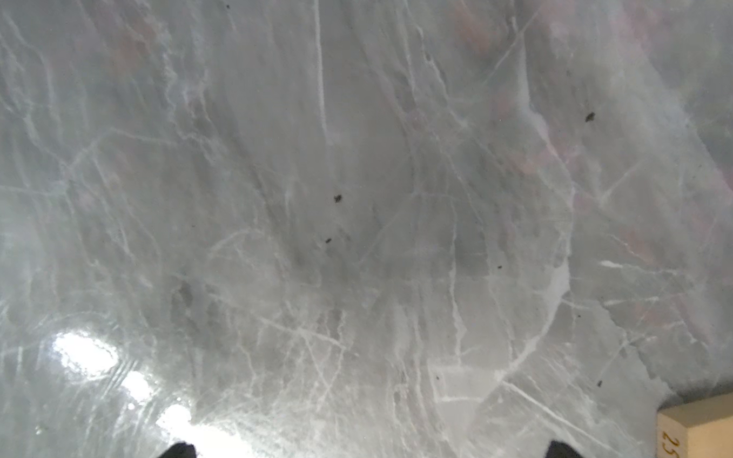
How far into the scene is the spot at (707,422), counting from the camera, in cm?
About 14.5 cm

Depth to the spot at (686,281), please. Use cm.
About 15.5 cm

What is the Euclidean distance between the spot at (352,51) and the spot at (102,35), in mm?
About 75 mm

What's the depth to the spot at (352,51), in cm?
About 12.8 cm

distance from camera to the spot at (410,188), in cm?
About 13.3 cm

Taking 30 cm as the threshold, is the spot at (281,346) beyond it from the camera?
No

